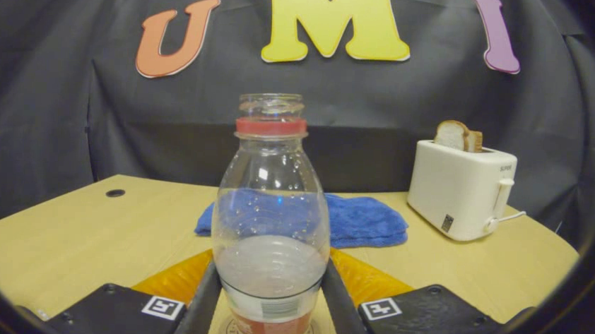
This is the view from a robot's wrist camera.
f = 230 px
How far into the scene is the surface at column 88, row 82, counting from the camera? Round it. Spell it out. Twenty-four inches.
The surface at column 162, row 21 is less than 9.8 inches from camera, true? Yes or no? No.
Estimate the true distance between the surface at column 88, row 82 and the surface at column 272, row 159. Round it. Spell it out. Forty-four inches.
